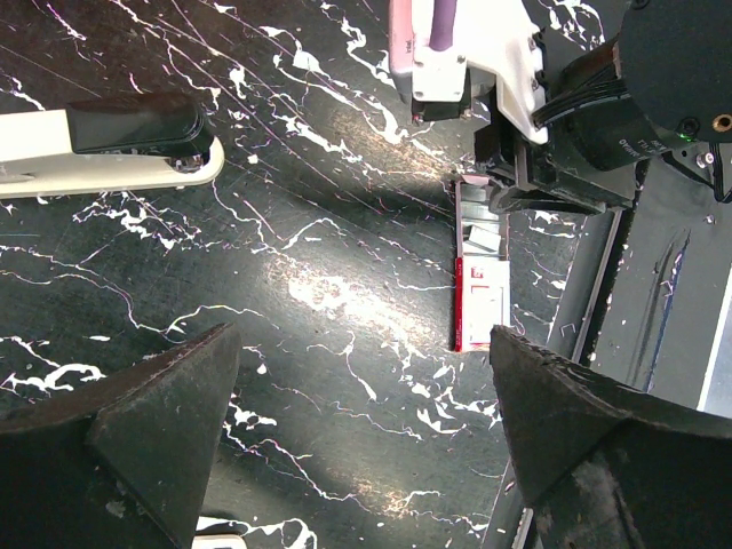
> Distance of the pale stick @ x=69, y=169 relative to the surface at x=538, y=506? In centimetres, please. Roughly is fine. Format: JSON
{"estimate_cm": 28}
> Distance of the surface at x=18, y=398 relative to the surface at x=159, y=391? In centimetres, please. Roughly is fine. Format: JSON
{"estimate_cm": 22}
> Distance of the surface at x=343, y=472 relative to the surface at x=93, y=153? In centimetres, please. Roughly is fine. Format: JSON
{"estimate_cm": 24}
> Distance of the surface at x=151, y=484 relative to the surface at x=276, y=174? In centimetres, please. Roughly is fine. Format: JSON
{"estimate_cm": 23}
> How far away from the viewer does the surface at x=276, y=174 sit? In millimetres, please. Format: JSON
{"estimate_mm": 296}
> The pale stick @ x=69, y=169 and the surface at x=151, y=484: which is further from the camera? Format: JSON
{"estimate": "pale stick @ x=69, y=169"}
